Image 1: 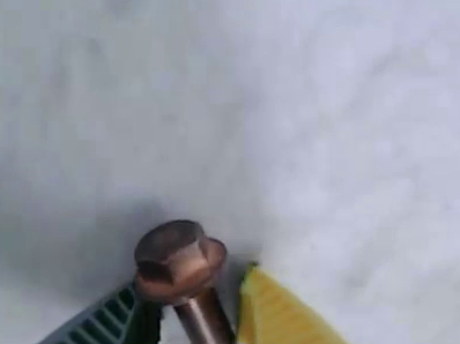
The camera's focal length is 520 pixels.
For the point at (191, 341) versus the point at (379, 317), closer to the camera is the point at (191, 341).
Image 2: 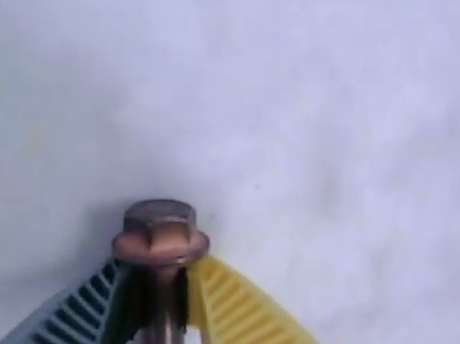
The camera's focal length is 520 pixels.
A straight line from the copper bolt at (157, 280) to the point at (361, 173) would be 5 centimeters long.
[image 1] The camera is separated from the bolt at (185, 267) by 10 centimeters.
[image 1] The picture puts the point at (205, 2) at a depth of 11 centimeters.
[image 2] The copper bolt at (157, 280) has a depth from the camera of 11 centimeters.
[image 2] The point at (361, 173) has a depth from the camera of 12 centimeters.
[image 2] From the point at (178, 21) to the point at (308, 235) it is 6 centimeters.
